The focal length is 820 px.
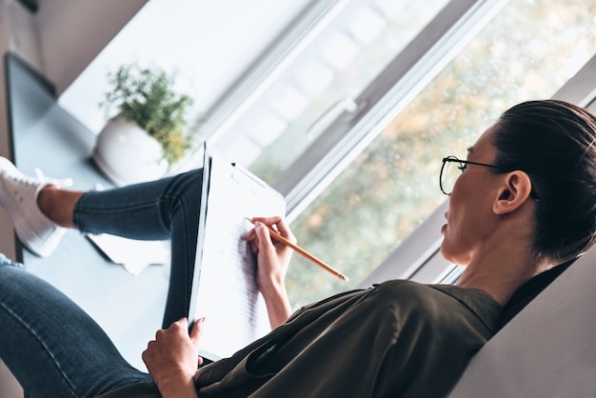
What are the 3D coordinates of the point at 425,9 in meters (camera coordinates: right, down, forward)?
(0.32, -0.47, 2.04)

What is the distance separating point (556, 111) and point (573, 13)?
2.67 feet

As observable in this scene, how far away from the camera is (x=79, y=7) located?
6.91 ft

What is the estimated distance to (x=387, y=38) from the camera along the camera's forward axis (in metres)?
2.09

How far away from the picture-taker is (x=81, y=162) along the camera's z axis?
6.33 ft

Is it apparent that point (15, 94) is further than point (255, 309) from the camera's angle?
Yes

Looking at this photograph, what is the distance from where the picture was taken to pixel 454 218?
46.9 inches

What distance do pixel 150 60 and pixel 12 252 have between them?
667mm

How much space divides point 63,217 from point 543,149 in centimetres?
94

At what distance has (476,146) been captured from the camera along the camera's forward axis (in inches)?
47.9

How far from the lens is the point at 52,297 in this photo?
51.3 inches

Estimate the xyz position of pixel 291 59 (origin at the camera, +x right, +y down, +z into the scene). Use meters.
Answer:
(-0.02, -0.37, 2.15)

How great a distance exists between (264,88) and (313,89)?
134 mm

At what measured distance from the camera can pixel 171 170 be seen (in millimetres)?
2148

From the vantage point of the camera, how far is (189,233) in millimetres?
1427

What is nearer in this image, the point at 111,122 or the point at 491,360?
the point at 491,360

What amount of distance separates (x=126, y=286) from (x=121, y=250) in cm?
8

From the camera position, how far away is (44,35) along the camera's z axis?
7.08ft

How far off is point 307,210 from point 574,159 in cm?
99

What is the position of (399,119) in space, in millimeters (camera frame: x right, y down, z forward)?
(244, -192, 1978)

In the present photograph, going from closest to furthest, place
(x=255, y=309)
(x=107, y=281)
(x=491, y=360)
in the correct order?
(x=491, y=360) < (x=255, y=309) < (x=107, y=281)

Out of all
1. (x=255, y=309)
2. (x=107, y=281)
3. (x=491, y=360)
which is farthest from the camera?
(x=107, y=281)

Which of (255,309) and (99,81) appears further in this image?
(99,81)
